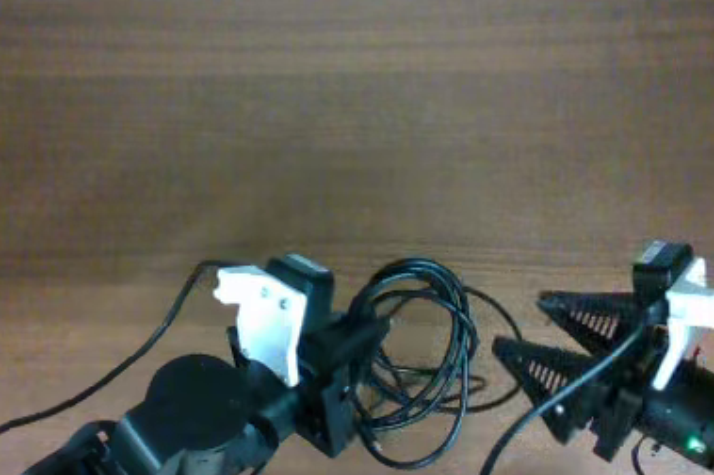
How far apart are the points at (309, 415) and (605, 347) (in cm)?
23.2
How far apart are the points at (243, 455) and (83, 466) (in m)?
0.096
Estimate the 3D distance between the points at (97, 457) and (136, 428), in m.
0.090
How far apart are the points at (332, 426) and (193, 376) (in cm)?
12.0
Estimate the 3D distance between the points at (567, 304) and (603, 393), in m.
0.105
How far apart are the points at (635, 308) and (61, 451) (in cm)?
39.2
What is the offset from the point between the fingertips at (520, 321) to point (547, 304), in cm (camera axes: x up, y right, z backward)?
1.1, 2.5, -2.0
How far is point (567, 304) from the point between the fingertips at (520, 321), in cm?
3.9
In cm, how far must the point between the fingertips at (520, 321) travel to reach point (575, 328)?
4.7
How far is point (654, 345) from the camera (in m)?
0.560
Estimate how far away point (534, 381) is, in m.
0.584
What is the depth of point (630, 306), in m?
0.599
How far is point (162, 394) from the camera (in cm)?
45.6
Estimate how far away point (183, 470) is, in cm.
46.7
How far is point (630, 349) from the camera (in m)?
0.554
